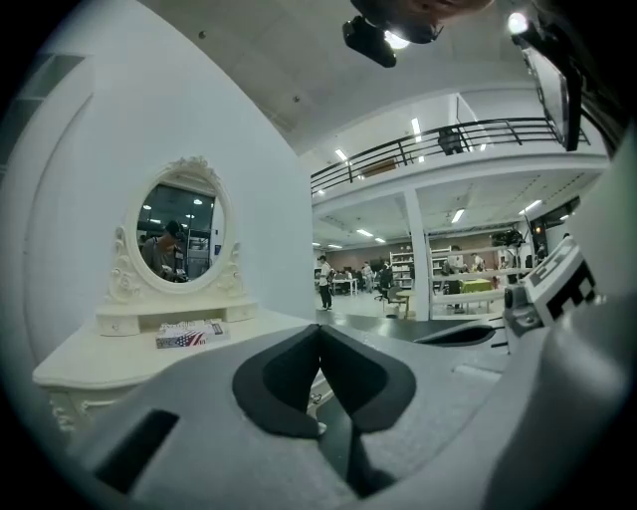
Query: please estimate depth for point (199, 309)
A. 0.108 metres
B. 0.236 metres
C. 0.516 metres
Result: C
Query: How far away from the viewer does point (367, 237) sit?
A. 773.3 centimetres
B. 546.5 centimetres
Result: B
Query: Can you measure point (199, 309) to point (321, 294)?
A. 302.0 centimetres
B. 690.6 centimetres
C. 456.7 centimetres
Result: C
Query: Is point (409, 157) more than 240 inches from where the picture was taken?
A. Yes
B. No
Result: B
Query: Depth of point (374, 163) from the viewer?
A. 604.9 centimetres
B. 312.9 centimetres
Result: B
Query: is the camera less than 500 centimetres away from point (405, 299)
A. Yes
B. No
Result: A
